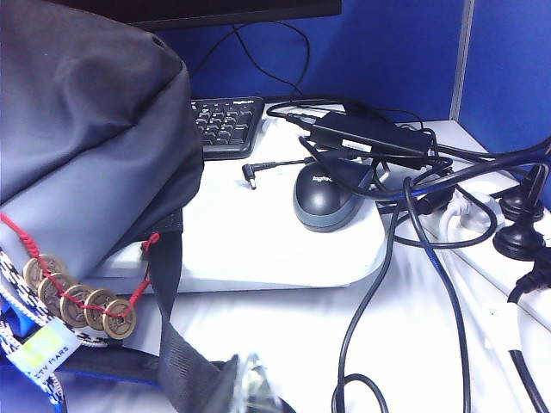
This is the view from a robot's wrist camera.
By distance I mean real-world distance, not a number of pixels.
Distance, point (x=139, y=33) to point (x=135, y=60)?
Approx. 0.024 meters
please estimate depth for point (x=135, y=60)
Approx. 0.288 meters
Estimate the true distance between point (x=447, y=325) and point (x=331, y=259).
Approx. 0.096 meters
